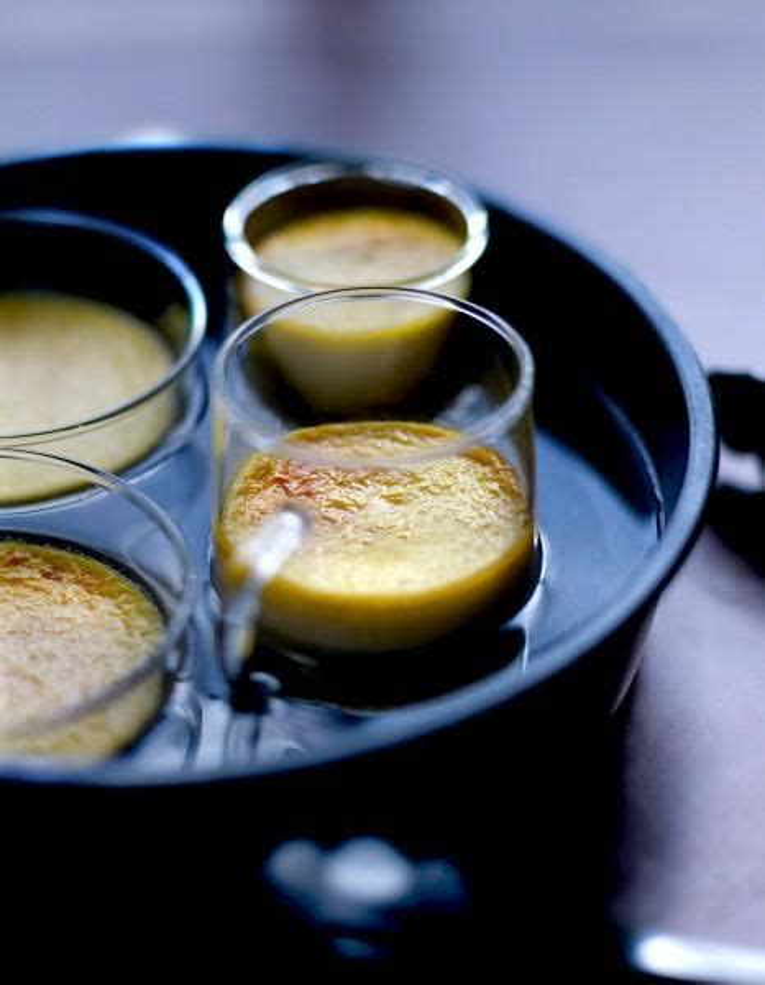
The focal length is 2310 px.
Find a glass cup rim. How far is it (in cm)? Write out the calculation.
Position in the image: (360, 294)
Edge pixels: (215, 370), (531, 380)
Size in pixels = sqrt((531 - 215)**2 + (380 - 370)**2) = 316 px
Physical size ~ 7.0 cm
Depth = focal length * physical size / size in pixels = 2310 * 7.0 / 316 = 51.2 cm
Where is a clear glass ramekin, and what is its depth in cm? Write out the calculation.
Position in the image: (348, 194)
Edge pixels: (224, 233), (486, 214)
Size in pixels = sqrt((486 - 224)**2 + (233 - 214)**2) = 263 px
Physical size ~ 7.0 cm
Depth = focal length * physical size / size in pixels = 2310 * 7.0 / 263 = 61.5 cm
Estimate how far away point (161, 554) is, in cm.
51.1
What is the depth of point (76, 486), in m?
0.545
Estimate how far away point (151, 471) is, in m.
0.569
